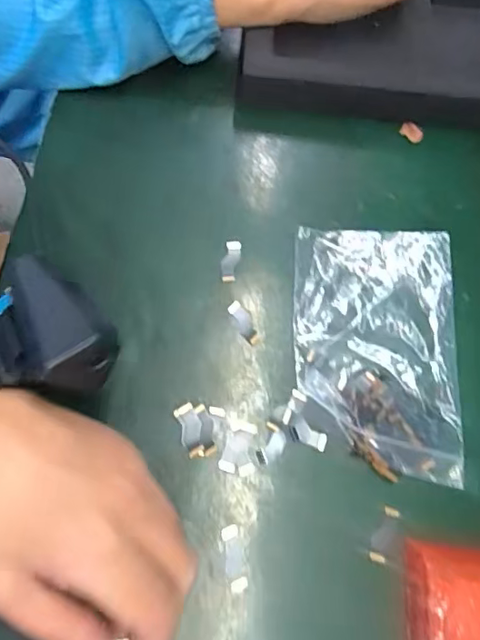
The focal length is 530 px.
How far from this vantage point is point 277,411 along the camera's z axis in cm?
31.3

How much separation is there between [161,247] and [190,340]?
64 mm

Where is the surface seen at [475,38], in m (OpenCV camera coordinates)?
(0.188, -0.225, 0.408)

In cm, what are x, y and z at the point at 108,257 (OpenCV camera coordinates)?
(-8.1, -4.0, 32.5)

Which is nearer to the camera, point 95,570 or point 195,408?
point 95,570

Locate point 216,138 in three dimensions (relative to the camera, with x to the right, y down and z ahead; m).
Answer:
(-0.017, -0.133, 0.378)

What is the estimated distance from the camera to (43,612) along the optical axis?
217 mm

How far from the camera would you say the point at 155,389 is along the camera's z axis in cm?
30.9

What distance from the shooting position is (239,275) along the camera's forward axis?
1.104ft

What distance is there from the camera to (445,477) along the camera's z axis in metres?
0.299

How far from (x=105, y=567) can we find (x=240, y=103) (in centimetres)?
31.4

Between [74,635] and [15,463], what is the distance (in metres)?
0.071

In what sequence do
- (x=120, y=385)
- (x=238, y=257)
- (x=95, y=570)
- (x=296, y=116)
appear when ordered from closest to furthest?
(x=95, y=570)
(x=120, y=385)
(x=238, y=257)
(x=296, y=116)

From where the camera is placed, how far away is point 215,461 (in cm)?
30.1

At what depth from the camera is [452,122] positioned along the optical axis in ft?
1.267

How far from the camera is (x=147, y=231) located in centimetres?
33.8

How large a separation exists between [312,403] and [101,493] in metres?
0.137

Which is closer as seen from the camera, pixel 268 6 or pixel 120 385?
pixel 120 385

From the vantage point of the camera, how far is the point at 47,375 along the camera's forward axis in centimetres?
22.6

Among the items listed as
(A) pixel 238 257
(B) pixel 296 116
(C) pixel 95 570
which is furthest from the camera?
(B) pixel 296 116

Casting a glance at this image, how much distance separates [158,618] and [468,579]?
0.484ft

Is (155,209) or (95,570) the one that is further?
(155,209)

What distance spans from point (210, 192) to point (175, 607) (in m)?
0.239
